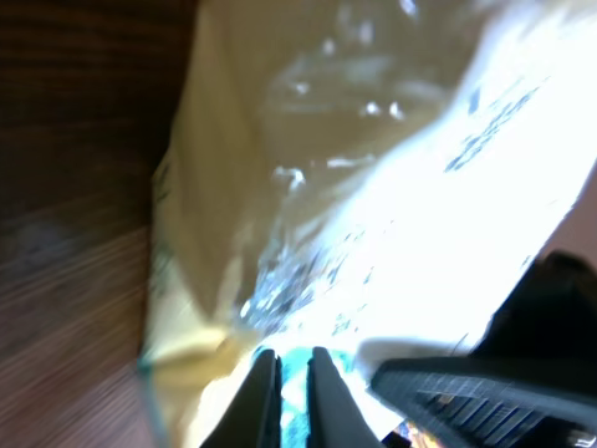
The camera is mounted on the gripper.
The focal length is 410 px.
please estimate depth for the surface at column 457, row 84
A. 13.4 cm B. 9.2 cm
B. 9.2 cm
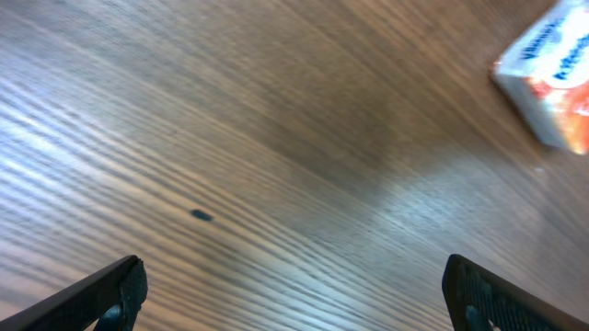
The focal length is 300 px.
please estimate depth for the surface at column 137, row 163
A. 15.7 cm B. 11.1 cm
A. 15.7 cm
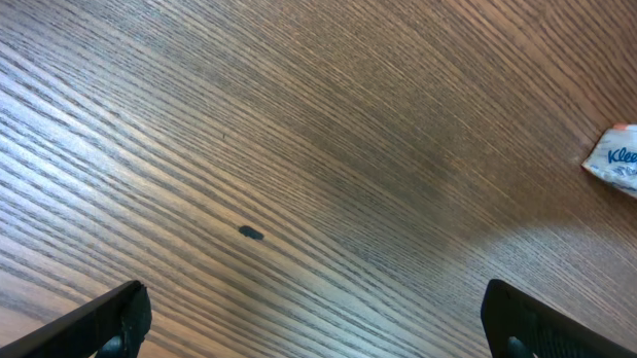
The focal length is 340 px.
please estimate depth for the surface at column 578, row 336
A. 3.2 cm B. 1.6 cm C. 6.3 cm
C. 6.3 cm
